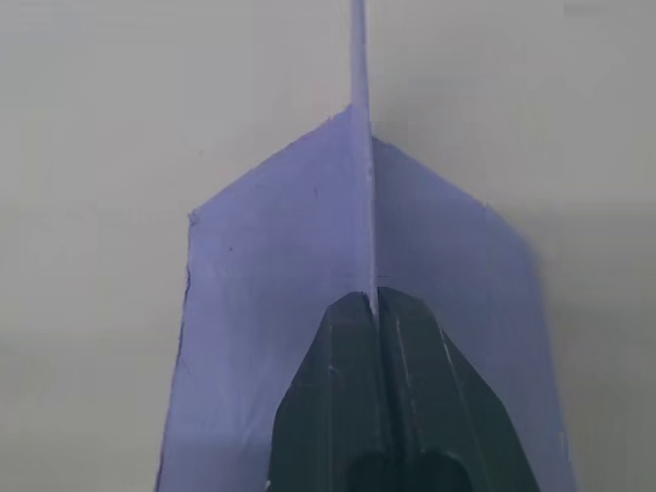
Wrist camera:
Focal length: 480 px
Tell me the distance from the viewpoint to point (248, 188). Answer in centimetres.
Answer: Point (248, 188) sits about 13 centimetres away.
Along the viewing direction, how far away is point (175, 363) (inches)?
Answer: It's roughly 5 inches from the lens.
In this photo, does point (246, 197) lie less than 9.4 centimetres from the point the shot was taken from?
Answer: no
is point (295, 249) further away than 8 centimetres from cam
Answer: yes
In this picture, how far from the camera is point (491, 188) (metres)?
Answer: I'd say 0.13 metres.
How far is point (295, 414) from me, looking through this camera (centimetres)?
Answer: I'd estimate 6 centimetres.
